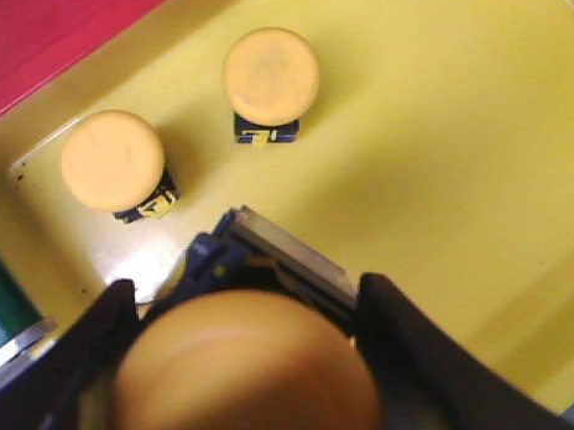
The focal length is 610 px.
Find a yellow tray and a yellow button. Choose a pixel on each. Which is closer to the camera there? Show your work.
Yellow tray: pixel (465, 163), depth ~ 30.2 cm
Yellow button: pixel (270, 68), depth ~ 23.3 cm
Depths: 23.3 < 30.2
Answer: yellow button
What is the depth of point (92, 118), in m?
0.229
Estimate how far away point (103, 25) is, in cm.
27.8
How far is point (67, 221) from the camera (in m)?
0.295
